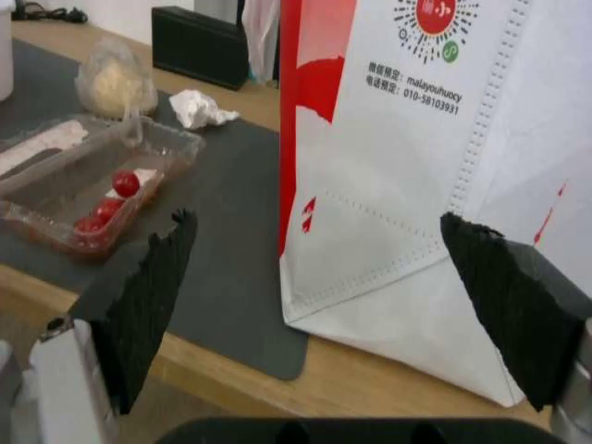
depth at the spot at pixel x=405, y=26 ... 0.168m.
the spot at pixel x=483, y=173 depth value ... 0.180m.
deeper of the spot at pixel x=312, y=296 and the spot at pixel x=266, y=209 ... The spot at pixel x=266, y=209.
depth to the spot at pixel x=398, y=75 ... 0.176m.
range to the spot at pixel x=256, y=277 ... 0.293m.
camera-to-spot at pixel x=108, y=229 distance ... 0.246m.
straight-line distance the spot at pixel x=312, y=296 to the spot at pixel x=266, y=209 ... 0.156m.
